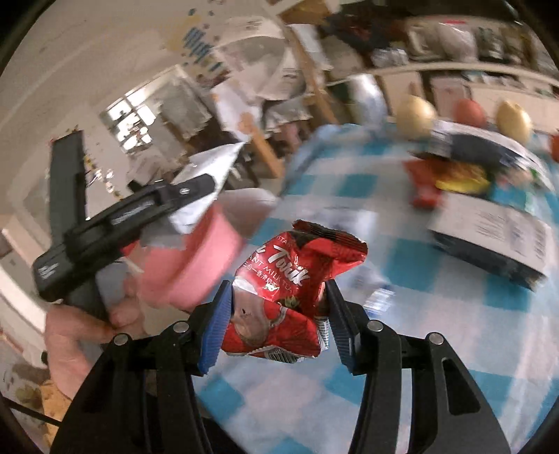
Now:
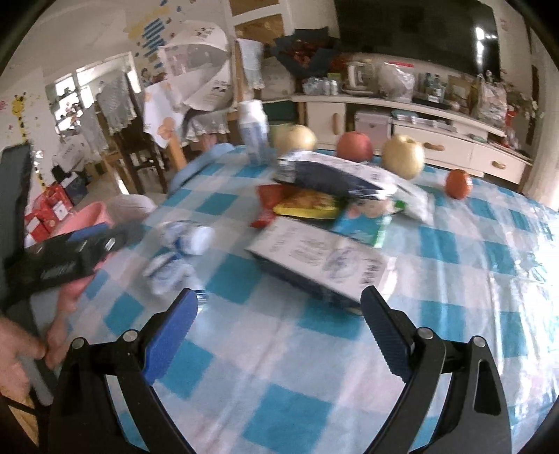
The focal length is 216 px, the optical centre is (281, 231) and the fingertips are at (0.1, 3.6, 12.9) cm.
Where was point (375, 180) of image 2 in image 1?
[513, 148]
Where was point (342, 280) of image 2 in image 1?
[522, 251]
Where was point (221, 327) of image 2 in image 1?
[413, 319]
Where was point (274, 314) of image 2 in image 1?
[461, 297]
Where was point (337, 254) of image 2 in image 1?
[510, 226]
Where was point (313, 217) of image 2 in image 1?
[470, 191]
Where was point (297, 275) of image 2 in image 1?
[488, 251]
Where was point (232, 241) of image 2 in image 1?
[394, 223]
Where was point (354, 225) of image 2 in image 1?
[507, 195]
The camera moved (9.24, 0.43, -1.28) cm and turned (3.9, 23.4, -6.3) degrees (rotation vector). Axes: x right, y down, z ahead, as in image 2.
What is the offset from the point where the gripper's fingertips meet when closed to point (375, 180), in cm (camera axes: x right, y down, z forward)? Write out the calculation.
In image 1: (513, 148)
Lens distortion: too large to triangulate
Estimated depth ≈ 22.2 cm
Right of the camera ≈ 10.7 cm
Down from the camera ≈ -5.7 cm
From the fingertips = (right, down, depth) - fingertips = (10.7, -5.7, 22.2) - (0.1, 3.6, 12.9) = (10.6, -9.3, 9.3) cm
Between the fingers? no
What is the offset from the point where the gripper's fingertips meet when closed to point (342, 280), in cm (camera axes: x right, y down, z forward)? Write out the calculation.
In image 1: (522, 251)
Lens distortion: too large to triangulate
Estimated depth ≈ 16.6 cm
Right of the camera ≈ 4.9 cm
Down from the camera ≈ 3.9 cm
From the fingertips = (right, down, depth) - fingertips = (4.9, 3.9, 16.6) - (0.1, 3.6, 12.9) = (4.8, 0.3, 3.7) cm
Between the fingers? no
